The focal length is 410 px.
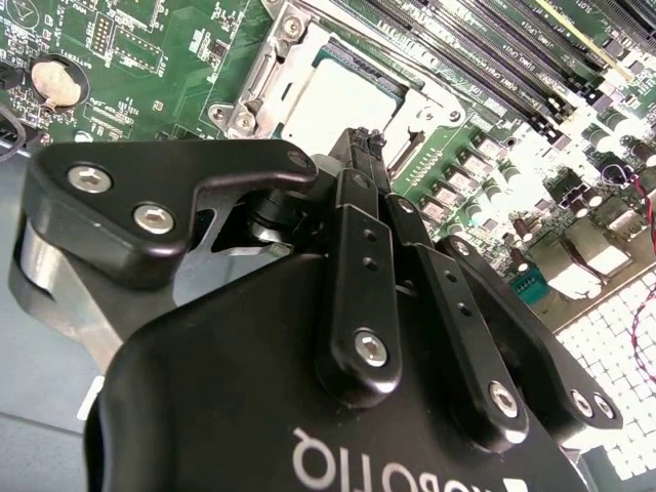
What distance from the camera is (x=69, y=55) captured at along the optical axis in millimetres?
175

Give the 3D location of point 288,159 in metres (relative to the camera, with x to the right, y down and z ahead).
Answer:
(-0.011, -0.024, 0.117)

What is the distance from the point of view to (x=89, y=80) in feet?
0.595

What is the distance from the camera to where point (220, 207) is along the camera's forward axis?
0.331 ft

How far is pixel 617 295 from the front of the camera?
20.6 cm

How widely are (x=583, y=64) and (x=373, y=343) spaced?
0.553ft

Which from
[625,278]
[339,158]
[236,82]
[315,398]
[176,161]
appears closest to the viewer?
[315,398]

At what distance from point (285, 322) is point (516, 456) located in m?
0.050

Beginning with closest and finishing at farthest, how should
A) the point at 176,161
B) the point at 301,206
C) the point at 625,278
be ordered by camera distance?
1. the point at 176,161
2. the point at 301,206
3. the point at 625,278

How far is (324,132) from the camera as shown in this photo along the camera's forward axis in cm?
18.7

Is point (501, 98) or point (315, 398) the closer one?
point (315, 398)

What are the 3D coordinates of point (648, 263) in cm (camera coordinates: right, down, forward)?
(15.9, 1.0, 19.8)

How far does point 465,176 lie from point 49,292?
179 millimetres

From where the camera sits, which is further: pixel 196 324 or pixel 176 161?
pixel 176 161

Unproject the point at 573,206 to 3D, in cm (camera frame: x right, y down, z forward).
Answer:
(12.8, -2.0, 20.8)

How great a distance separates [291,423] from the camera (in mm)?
60

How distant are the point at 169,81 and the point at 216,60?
0.080 ft

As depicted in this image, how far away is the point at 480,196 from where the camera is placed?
21.6 centimetres

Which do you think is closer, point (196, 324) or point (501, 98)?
point (196, 324)

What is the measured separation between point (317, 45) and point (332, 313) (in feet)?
0.425

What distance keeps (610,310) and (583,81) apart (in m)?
0.115

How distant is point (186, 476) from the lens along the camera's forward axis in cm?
4.8

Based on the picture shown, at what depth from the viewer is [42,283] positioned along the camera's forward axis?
7.9 cm
